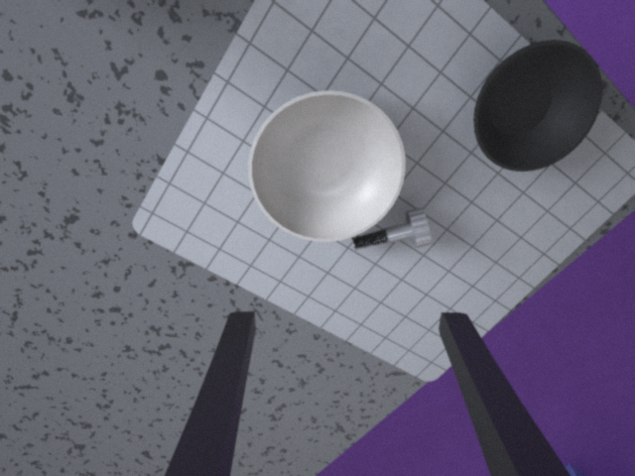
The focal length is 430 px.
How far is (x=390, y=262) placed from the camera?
1.534 feet

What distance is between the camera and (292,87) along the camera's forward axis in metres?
0.378

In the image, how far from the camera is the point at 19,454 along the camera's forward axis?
57.8 centimetres

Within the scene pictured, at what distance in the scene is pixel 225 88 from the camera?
0.375m

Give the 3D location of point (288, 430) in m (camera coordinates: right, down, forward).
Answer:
(-0.040, 0.260, 0.587)

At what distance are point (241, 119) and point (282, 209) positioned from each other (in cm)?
8.9

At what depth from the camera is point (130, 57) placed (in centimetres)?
36.2

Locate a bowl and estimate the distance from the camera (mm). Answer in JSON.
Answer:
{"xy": [326, 166], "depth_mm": 409}

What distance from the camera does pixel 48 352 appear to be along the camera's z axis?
501 mm

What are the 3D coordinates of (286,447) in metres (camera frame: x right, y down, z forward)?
(-0.043, 0.291, 0.602)

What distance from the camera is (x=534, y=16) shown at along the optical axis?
365 millimetres

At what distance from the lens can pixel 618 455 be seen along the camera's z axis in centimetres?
175.6

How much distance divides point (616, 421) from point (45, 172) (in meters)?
2.024

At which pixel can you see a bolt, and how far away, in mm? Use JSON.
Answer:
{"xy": [399, 232], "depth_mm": 422}

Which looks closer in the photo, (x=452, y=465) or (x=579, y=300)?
(x=579, y=300)

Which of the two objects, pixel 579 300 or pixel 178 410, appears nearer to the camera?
pixel 178 410

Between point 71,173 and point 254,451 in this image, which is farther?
point 254,451

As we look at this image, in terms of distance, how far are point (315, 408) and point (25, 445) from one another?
384 mm

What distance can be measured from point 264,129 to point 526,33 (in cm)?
23.8
